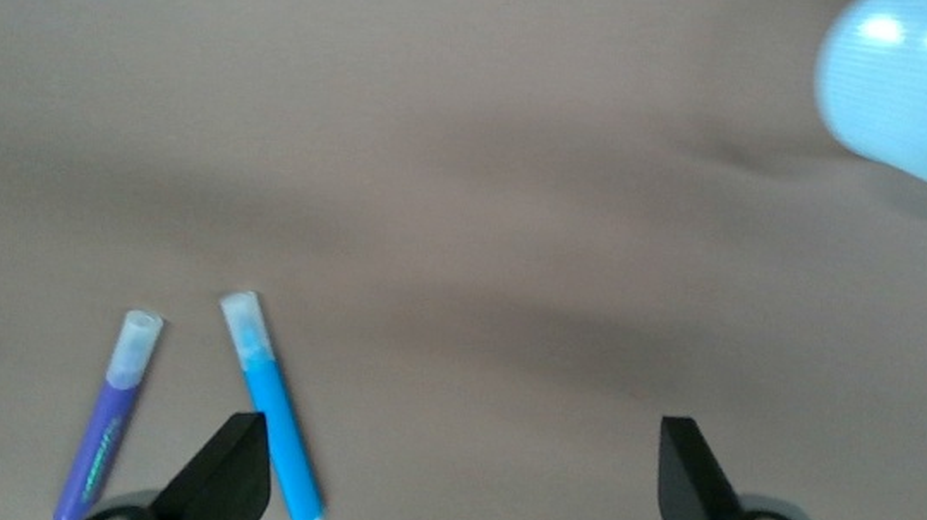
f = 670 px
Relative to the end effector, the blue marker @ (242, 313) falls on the left.
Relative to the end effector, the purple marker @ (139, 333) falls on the left.
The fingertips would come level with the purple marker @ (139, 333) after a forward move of 5.8 in.
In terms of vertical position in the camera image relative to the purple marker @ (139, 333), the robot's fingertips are further down.
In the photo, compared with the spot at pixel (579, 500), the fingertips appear higher.
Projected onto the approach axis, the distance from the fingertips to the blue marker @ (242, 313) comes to 5.8 in.
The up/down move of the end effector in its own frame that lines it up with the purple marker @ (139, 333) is 1.0 in down.
